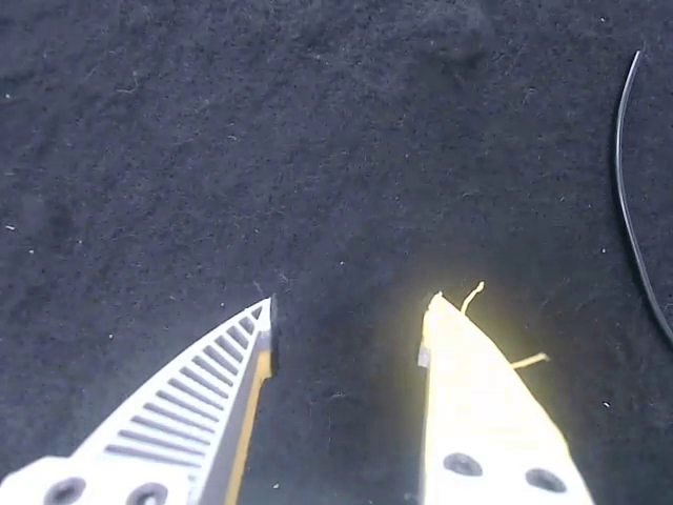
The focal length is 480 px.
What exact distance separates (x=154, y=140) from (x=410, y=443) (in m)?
0.136

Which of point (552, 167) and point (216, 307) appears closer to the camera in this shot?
point (216, 307)

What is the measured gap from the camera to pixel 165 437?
0.263ft

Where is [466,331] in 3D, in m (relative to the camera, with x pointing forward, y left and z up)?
(0.113, -0.034, -0.020)

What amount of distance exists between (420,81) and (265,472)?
149 millimetres

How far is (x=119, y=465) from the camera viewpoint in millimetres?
72

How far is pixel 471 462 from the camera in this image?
0.078m

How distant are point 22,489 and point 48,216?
0.385ft

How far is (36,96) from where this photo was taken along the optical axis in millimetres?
169

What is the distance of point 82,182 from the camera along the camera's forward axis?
0.165 meters

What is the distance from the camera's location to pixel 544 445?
0.080m

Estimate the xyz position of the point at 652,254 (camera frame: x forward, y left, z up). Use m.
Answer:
(0.180, -0.123, -0.003)

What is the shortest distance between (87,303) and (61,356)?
0.71 inches

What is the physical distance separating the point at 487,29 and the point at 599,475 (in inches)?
6.64

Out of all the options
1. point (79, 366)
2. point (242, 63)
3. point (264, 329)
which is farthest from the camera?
point (242, 63)

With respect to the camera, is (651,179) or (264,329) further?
(651,179)

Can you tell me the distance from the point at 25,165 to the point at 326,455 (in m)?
0.141

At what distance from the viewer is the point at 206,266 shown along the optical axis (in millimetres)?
164

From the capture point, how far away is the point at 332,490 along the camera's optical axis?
0.154m

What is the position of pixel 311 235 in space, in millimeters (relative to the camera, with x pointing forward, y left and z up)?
(169, 4, 4)

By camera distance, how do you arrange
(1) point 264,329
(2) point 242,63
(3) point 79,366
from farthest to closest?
(2) point 242,63 → (3) point 79,366 → (1) point 264,329

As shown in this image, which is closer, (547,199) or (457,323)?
(457,323)

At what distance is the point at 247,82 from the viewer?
0.580 ft
